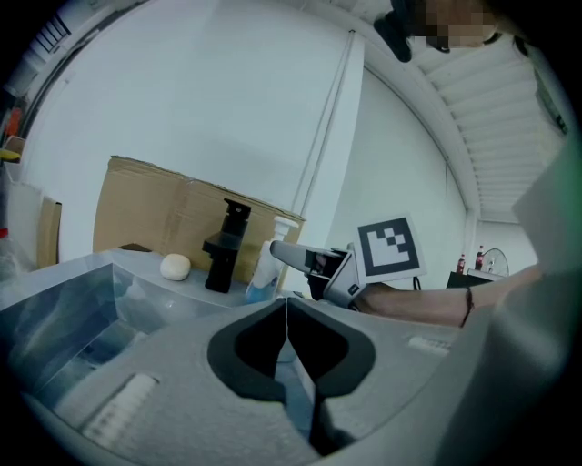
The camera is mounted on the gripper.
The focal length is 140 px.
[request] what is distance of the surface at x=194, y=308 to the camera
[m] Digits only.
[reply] 0.184
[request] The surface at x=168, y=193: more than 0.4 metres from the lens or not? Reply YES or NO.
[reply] NO
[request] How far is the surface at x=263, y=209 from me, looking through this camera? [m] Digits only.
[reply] 0.321
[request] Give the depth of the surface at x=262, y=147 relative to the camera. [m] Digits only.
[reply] 0.346
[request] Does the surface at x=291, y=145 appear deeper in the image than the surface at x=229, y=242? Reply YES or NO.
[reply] YES
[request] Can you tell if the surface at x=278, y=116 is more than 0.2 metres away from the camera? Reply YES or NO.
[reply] YES
